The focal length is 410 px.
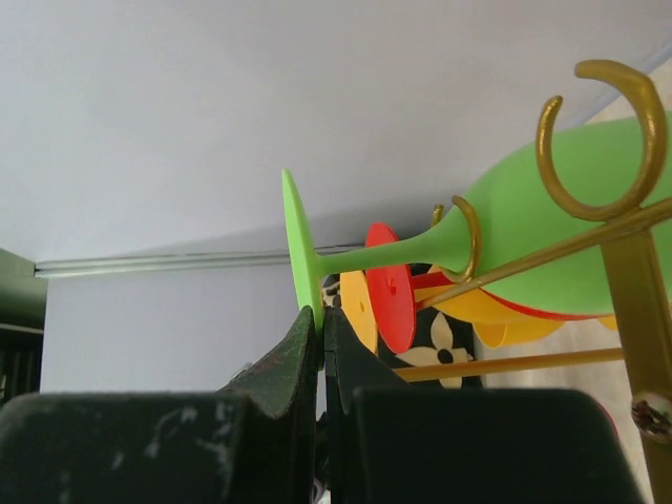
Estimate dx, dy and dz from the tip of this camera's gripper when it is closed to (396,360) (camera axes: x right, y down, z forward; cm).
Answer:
(12.0, 18.2, 64.2)

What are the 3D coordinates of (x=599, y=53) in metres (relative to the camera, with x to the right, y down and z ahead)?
(0.272, -0.209, 0.420)

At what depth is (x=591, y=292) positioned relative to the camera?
14.0 cm

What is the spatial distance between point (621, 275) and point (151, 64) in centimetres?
41.9

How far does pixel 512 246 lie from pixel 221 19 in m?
0.320

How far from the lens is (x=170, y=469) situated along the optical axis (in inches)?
1.18

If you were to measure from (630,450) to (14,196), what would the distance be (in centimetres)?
90.1

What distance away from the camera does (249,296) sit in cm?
101.5

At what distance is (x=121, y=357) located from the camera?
93.9 cm

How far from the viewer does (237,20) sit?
1.129 ft

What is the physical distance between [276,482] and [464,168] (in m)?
0.689

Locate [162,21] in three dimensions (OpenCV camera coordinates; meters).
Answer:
(-0.143, -0.193, 0.336)

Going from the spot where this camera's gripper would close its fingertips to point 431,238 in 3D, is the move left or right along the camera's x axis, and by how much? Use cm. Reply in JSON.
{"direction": "right", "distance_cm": 4.0}

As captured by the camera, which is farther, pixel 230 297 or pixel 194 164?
pixel 230 297

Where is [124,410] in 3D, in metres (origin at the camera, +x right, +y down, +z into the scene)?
(-0.017, 0.012, 0.033)

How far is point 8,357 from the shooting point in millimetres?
2476

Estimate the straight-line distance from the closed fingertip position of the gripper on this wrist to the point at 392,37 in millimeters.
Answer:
327

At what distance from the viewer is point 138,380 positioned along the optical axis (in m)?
0.933

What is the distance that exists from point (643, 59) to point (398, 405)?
55.4 centimetres

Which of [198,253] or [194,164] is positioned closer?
[194,164]

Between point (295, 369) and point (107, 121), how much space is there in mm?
481

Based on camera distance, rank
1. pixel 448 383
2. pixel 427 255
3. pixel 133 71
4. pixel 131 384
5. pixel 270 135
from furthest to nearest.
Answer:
pixel 131 384, pixel 448 383, pixel 270 135, pixel 133 71, pixel 427 255

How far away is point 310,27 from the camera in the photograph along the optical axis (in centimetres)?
36.0

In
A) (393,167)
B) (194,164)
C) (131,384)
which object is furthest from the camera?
(131,384)

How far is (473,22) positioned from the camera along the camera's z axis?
1.224ft

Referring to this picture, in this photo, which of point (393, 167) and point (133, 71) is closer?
point (133, 71)

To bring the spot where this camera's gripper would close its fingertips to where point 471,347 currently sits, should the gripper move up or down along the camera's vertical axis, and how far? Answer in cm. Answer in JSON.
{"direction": "down", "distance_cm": 16.3}
